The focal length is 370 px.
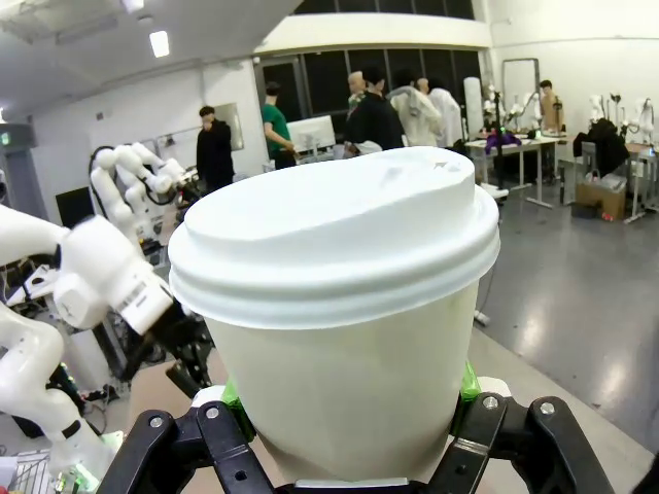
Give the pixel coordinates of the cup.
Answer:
[345, 341]

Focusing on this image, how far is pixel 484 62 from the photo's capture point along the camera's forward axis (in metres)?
7.048

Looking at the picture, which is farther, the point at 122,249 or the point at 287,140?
the point at 287,140

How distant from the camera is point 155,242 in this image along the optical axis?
245.4 cm

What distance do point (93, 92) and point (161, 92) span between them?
47.67 inches

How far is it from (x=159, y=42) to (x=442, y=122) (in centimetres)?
332.7

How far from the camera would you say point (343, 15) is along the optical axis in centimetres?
583.1

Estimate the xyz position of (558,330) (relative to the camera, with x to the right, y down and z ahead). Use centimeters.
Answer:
(148.9, 49.6, 209.5)

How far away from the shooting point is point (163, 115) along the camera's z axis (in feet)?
18.259

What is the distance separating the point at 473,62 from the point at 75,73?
752.1 centimetres

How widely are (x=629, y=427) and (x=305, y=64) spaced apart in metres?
6.827

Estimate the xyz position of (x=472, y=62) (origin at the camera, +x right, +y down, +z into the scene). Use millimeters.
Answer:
(3115, -4213, 7065)

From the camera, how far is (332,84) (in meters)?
6.491

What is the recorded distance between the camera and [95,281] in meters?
0.453

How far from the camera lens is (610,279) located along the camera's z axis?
2461 millimetres

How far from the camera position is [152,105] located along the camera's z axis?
5446 mm

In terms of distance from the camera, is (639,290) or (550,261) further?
(550,261)

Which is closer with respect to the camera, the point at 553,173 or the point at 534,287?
the point at 534,287
